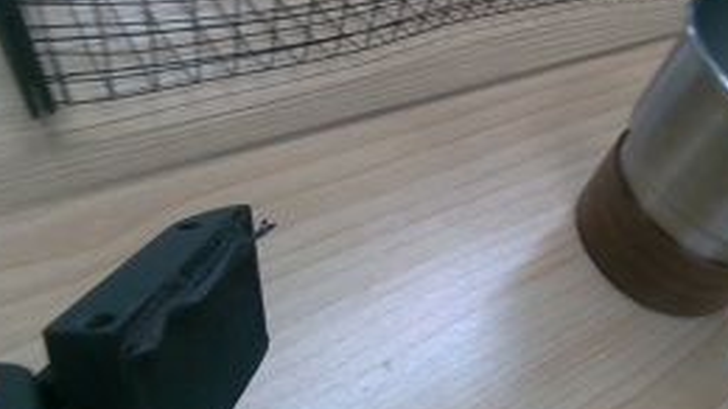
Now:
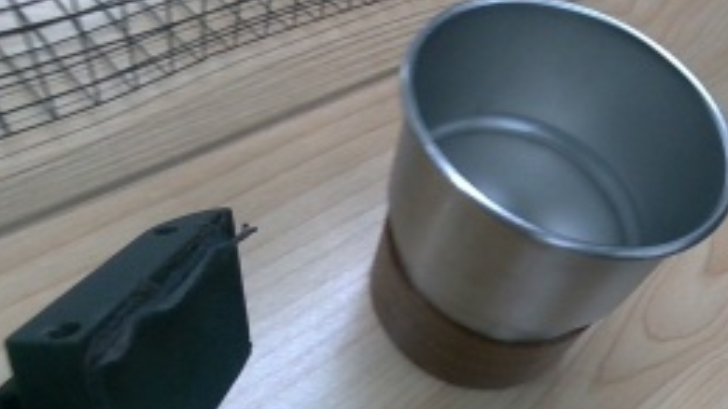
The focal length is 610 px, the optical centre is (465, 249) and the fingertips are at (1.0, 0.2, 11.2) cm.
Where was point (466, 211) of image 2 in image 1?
out of view
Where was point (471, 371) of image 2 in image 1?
[671, 292]
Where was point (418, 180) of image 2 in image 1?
[693, 102]
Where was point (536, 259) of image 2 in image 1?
out of view
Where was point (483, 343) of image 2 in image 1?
[694, 261]
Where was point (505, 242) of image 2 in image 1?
out of view
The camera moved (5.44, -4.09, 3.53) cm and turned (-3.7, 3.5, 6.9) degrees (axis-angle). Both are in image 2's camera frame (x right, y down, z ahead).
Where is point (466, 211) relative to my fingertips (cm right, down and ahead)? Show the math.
In image 1: out of view, so can't triangulate
Estimated depth ≈ 11.8 cm
Right of the camera = (x − centre x) × depth ÷ focal length = (466 − 465) × 11.8 ÷ 610 = 0.0 cm
Down from the camera = (y − centre y) × depth ÷ focal length = (211 − 249) × 11.8 ÷ 610 = -0.7 cm
Offset = (right, down, depth) − fingertips = (0.0, -0.7, 11.8) − (1.0, 0.2, 11.2) = (-1.0, -0.9, 0.6) cm
Between the fingers? maybe
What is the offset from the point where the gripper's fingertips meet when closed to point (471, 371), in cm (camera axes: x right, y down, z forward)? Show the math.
In image 1: (671, 292)
Lens distortion: small
With the camera's turn undone = (671, 292) rotated by (3.7, -3.5, -6.9) degrees = (631, 230)
Disparity in x = 631 − 471 = 160 px
Pixels from centre = 631 − 465 = 166 px
Depth = (focal length × move right − pixels from centre × move ahead) ÷ disparity = (610 × 5.44 − 166 × 3.53) ÷ 160 = (3318.4 − 585.98) ÷ 160 = 2732.42 ÷ 160 = 17.1 cm
Right of the camera = (x − centre x) × depth ÷ focal length = (471 − 465) × 17.1 ÷ 610 = 0.2 cm
Down from the camera = (y − centre y) × depth ÷ focal length = (371 − 249) × 17.1 ÷ 610 = 3.4 cm
Offset = (right, down, depth) − fingertips = (0.2, 3.4, 17.1) − (1.0, 0.2, 11.2) = (-0.8, 3.2, 5.9) cm
Between the fingers? no
